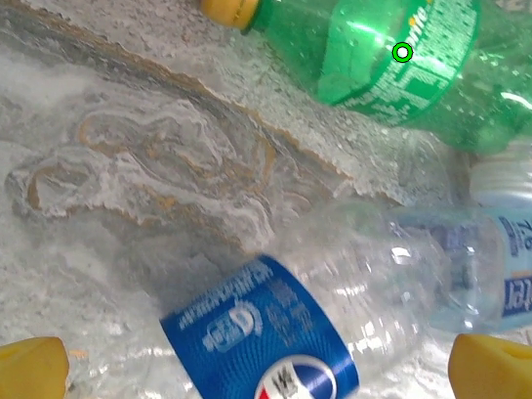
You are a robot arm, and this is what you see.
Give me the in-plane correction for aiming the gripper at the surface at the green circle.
5.0 cm to the right; 6.5 cm up
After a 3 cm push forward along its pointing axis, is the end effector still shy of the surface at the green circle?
yes
